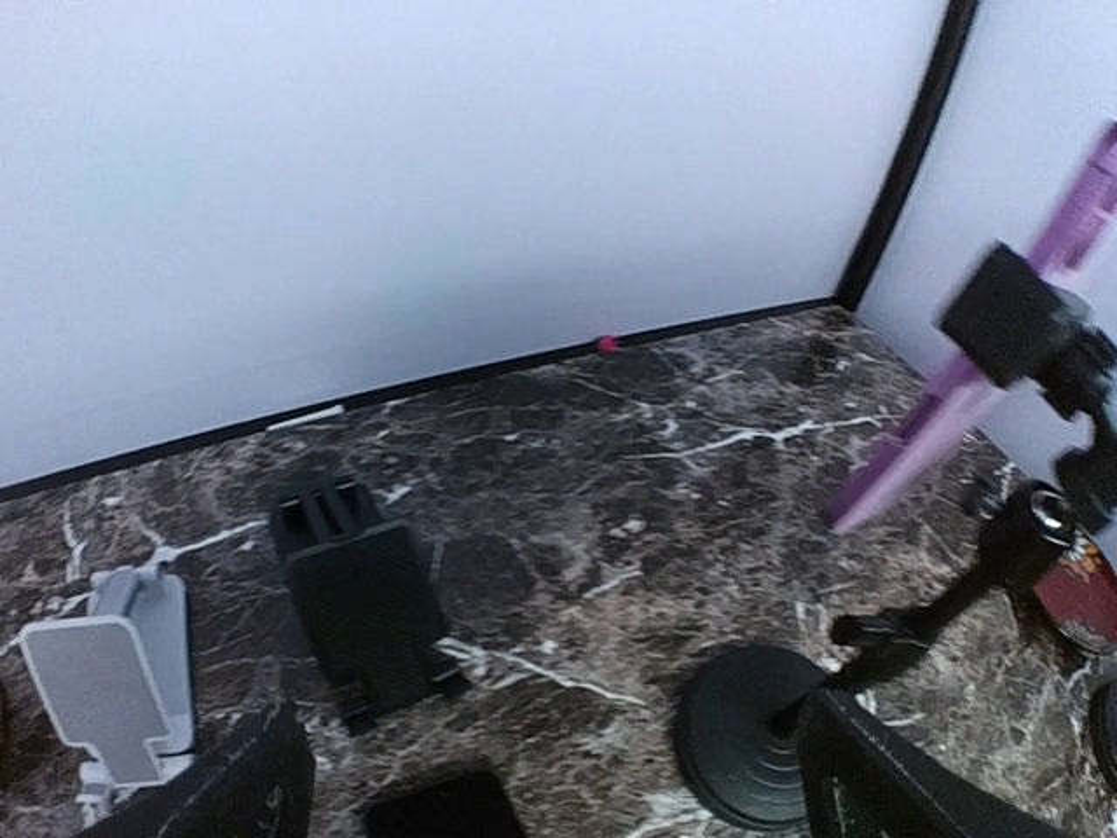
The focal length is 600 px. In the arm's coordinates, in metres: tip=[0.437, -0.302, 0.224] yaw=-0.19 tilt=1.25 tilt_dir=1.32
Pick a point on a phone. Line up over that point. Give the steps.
Phone: at (463, 807)
Going straight down, the gripper lands: below the image
Offset right in the image ~ -0.012 m
Offset up in the image ~ 0.025 m
Image right, in the arm's axes = (cos(yaw), sin(yaw)) = (cos(-0.19), sin(-0.19)) = (0.982, -0.189)
Image up, in the arm's axes = (-sin(yaw), cos(yaw)) = (0.189, 0.982)
Move = offset right * image right + offset up * image up = -0.012 * (0.982, -0.189) + 0.025 * (0.189, 0.982) = (-0.007, 0.027) m
Target = tip + move = (0.437, -0.302) + (-0.007, 0.027) = (0.430, -0.275) m
Length of the move = sqrt((-0.007)**2 + 0.027**2) = 0.028 m
Lined up before the move (within 0.02 m)? 0.028 >= 0.02, so no
